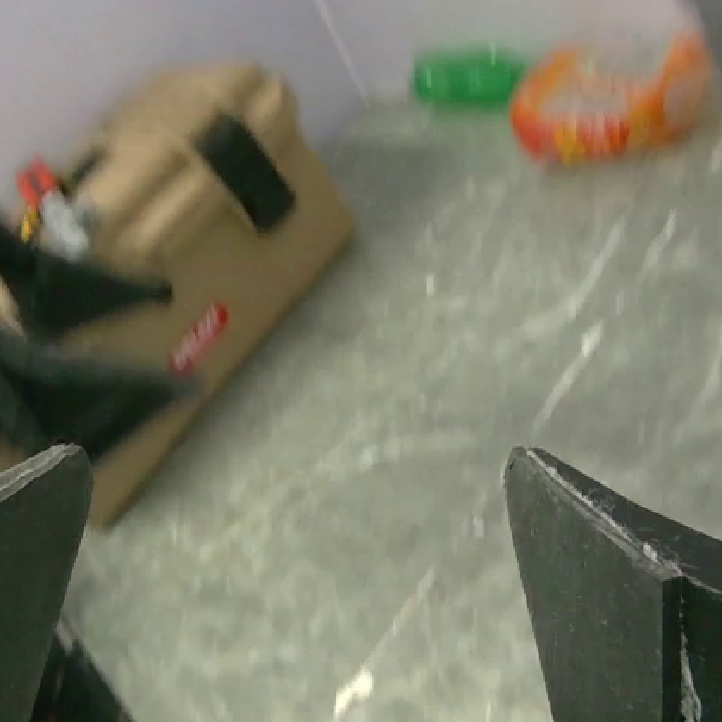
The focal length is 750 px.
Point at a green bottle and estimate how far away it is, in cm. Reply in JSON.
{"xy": [467, 76], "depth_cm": 80.5}
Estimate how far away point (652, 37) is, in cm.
66.1
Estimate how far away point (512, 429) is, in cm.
53.5
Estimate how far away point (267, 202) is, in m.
0.683
